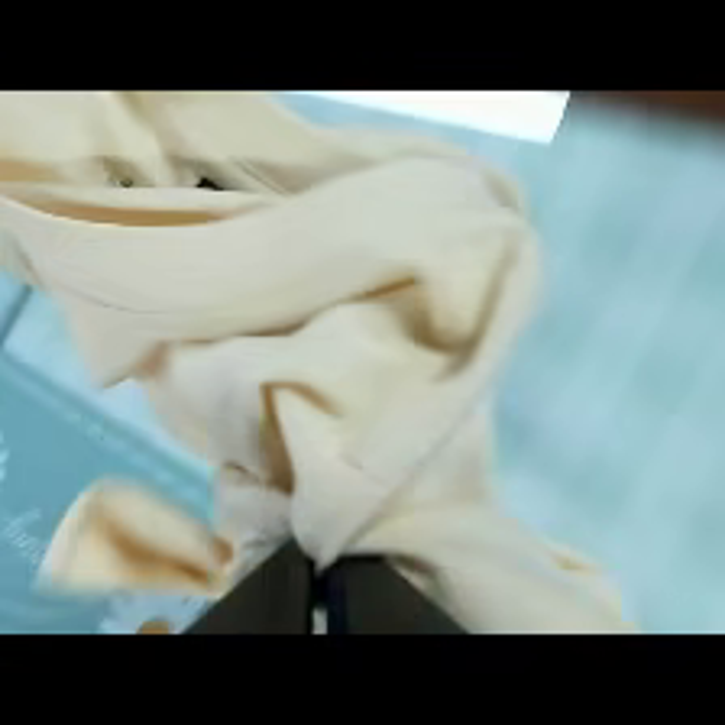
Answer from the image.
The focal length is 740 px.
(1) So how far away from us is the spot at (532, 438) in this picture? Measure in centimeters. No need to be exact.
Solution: Roughly 54 cm.
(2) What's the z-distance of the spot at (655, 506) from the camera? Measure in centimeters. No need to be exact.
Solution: It's about 49 cm away.
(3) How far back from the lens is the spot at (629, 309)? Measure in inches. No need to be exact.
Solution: 21 in.
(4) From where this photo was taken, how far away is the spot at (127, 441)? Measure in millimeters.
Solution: Around 731 mm.
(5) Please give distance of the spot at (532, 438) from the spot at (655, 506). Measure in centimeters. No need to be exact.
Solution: About 9 cm.
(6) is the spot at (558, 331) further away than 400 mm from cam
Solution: yes
